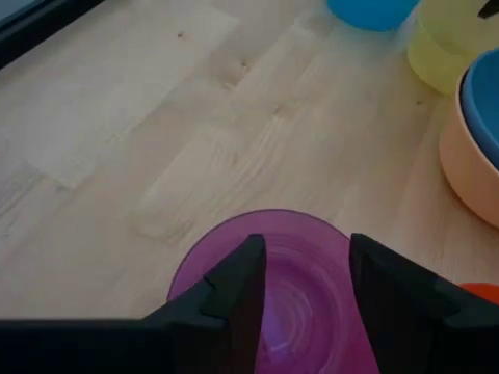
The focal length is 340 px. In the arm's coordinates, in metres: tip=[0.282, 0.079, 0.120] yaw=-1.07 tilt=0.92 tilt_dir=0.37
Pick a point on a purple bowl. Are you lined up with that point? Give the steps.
Purple bowl: at (288, 302)
Spot straight below the gripper: (264, 323)
Gap right in the picture ≈ 0.015 m
Gap up in the picture ≈ 0.013 m
Picture right, in the arm's axes = (cos(yaw), sin(yaw)) = (cos(-1.07), sin(-1.07)) = (0.480, -0.877)
Picture up, in the arm's axes = (-sin(yaw), cos(yaw)) = (0.877, 0.480)
Move = gap right * picture right + gap up * picture up = 0.015 * (0.480, -0.877) + 0.013 * (0.877, 0.480) = (0.019, -0.007) m
Goal = tip + move = (0.282, 0.079) + (0.019, -0.007) = (0.301, 0.072) m
Distance to move = sqrt(0.019^2 + (-0.007)^2) = 0.02025 m
Lined up (within 0.02 m)? 0.02025 >= 0.02, so no
